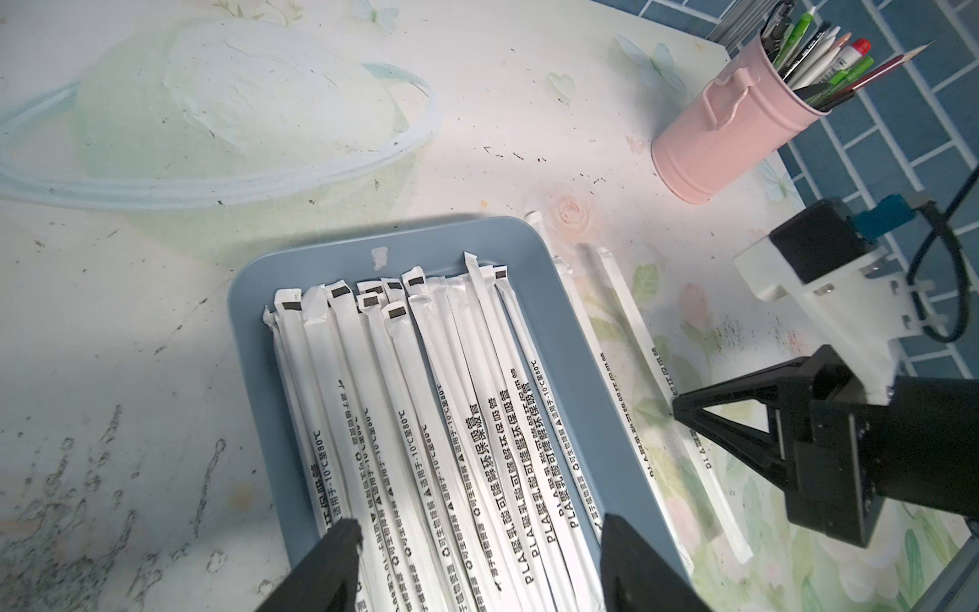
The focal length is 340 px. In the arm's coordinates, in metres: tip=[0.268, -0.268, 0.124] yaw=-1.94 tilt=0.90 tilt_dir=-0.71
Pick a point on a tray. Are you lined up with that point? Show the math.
Tray: pixel (248, 339)
Spot straight below the gripper: (405, 495)
Gap right in the image ~ -0.084 m
Gap up in the image ~ 0.068 m
Image right, in the arm's axes = (cos(yaw), sin(yaw)) = (cos(-1.94), sin(-1.94)) = (-0.361, -0.933)
Image up, in the arm's axes = (-sin(yaw), cos(yaw)) = (0.933, -0.361)
Move = gap right * image right + gap up * image up = -0.084 * (-0.361, -0.933) + 0.068 * (0.933, -0.361) = (0.094, 0.054) m
Target = tip + move = (0.268, -0.268) + (0.094, 0.054) = (0.362, -0.214) m
Length of the move = sqrt(0.094**2 + 0.054**2) = 0.108 m
Lined up (within 0.02 m)? 0.108 >= 0.02, so no
